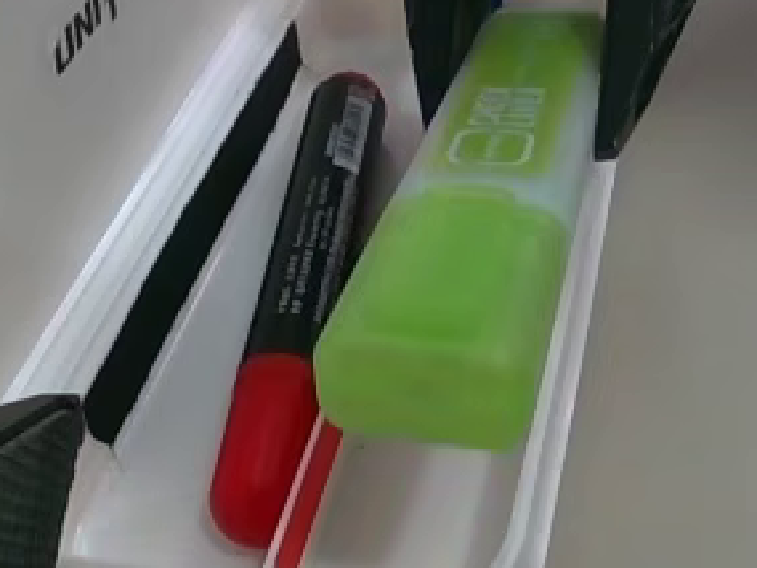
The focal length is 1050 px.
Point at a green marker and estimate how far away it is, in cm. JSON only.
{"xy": [431, 351], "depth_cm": 12.9}
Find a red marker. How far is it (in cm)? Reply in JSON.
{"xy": [272, 415], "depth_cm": 18.7}
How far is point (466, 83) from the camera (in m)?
0.17
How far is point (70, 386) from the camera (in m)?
0.20
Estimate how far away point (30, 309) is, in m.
0.19
